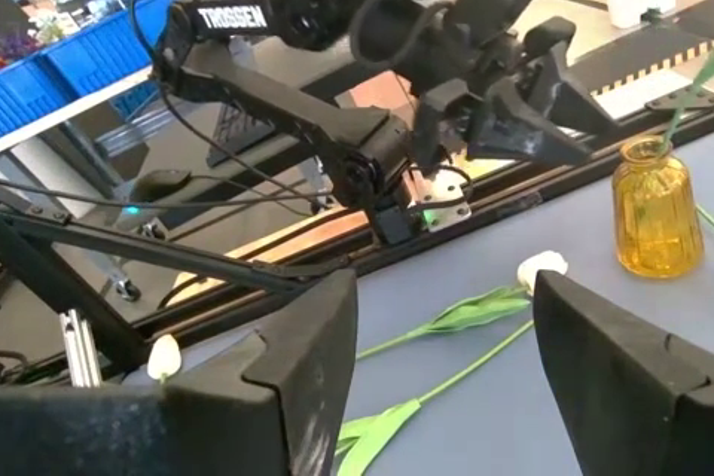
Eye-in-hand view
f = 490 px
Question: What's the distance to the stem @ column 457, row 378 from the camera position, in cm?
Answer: About 39.0 centimetres.

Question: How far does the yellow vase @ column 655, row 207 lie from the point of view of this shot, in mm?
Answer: About 363 millimetres.

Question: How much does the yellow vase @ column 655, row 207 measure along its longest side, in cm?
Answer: About 11.2 centimetres.

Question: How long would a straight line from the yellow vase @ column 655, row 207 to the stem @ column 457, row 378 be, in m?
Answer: About 0.203 metres.

